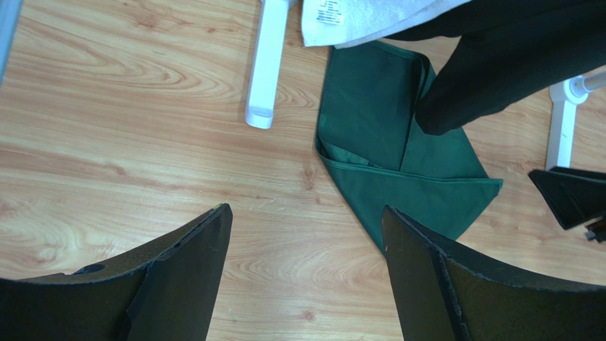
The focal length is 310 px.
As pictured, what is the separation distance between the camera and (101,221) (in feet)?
1.027

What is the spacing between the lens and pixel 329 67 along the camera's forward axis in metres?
0.406

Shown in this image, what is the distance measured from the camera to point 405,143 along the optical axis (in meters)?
0.439

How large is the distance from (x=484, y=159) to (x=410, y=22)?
0.283 meters

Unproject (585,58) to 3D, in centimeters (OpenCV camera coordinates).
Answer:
(20.3, -8.4, 22.2)

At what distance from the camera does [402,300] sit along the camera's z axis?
0.380 feet

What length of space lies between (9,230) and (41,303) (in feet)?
1.130

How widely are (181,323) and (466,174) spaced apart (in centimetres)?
47.6

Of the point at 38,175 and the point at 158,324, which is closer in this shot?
the point at 158,324

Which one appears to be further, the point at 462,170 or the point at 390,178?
the point at 462,170

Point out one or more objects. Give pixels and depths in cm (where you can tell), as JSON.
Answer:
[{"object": "small white tag", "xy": [335, 10]}, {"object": "pale towel", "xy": [384, 17], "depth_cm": 32.5}]

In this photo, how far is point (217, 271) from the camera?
126mm

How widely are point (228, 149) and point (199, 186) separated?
5.4 centimetres

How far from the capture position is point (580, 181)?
344mm

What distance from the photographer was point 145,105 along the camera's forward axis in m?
0.333

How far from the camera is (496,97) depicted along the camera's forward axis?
28.2 centimetres

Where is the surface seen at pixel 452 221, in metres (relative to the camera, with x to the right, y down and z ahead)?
(0.216, 0.071, 0.456)

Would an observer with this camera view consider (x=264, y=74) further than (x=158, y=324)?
Yes
